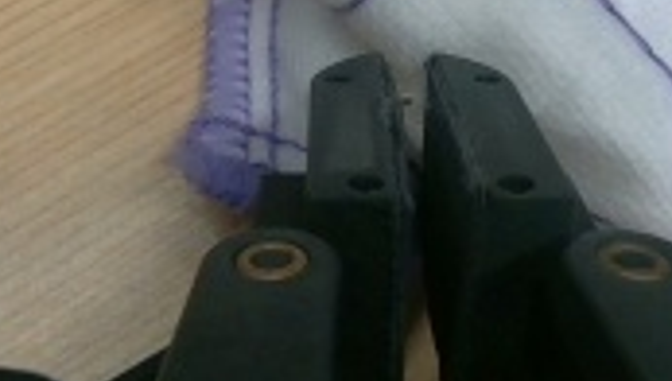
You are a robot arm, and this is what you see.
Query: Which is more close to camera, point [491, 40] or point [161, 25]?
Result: point [491, 40]
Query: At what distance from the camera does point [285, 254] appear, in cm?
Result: 7.0 centimeters
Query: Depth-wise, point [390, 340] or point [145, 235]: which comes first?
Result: point [390, 340]
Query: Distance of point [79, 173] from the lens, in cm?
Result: 11.6 centimeters
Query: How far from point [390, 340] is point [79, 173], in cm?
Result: 5.8 centimeters
